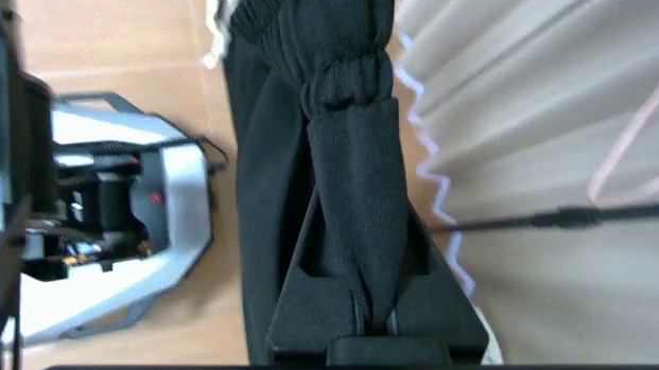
Prompt: Between the spot at pixel column 197, row 224 and the spot at pixel column 16, row 57, which is nearer the lens?
(A) the spot at pixel column 197, row 224
(B) the spot at pixel column 16, row 57
Response: B

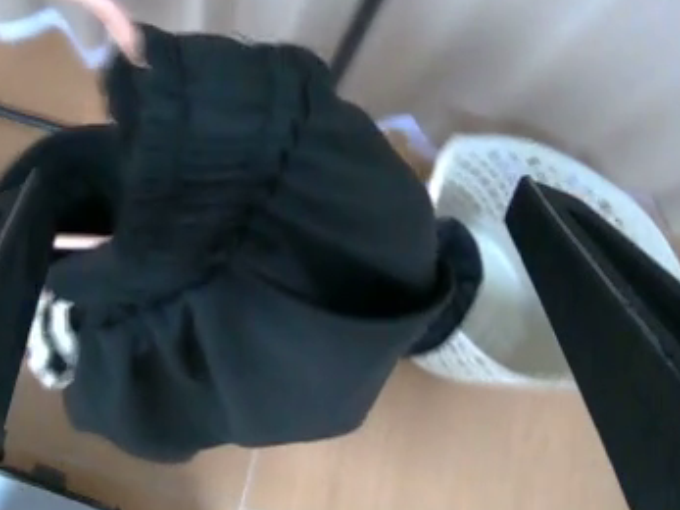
Prompt: Between the spot at pixel column 89, row 102 and the spot at pixel column 30, row 497, which is nearer the lens?
(A) the spot at pixel column 30, row 497
(B) the spot at pixel column 89, row 102
Response: A

